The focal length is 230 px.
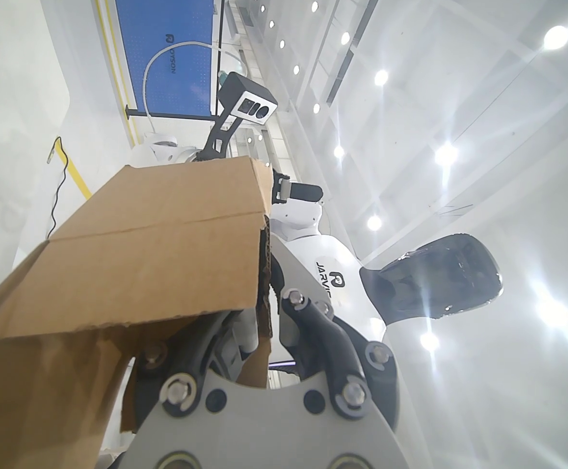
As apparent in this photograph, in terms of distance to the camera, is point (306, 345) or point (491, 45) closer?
point (306, 345)

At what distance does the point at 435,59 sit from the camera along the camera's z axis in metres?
3.658

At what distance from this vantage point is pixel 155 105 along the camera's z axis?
2.742 m

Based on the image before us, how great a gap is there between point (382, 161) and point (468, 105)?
1.516 m

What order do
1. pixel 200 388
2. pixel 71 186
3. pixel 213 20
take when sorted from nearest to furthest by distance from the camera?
pixel 200 388 < pixel 71 186 < pixel 213 20

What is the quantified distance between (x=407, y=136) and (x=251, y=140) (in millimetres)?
4007

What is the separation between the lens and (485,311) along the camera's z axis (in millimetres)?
3112

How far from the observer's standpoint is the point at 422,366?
3.763m

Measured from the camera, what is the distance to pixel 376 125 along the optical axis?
4.635 m

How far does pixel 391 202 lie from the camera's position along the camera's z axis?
4.543 metres

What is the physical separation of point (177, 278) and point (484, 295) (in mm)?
560

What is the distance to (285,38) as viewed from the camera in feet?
20.904

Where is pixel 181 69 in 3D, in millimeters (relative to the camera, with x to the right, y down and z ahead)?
(-1150, -1868, 2482)

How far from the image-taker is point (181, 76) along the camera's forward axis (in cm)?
254.1

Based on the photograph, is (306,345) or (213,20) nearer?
(306,345)

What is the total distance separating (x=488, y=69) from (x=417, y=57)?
118.4cm

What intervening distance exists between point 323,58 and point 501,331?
6.260 metres

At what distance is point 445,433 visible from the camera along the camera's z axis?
335.7 cm

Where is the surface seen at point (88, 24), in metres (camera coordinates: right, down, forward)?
(-1.622, -1.761, 1.652)

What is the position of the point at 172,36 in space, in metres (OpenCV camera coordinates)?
(-1.136, -2.041, 2.209)

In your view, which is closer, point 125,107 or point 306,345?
point 306,345

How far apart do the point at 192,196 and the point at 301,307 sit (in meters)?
0.076

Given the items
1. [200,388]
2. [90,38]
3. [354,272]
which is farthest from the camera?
[90,38]
